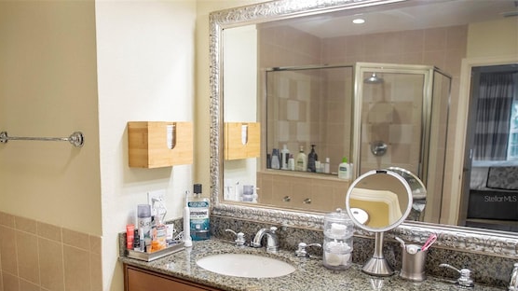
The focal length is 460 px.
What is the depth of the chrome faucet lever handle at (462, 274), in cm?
156.2
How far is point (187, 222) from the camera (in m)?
2.12
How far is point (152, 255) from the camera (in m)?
1.94
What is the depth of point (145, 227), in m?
1.96
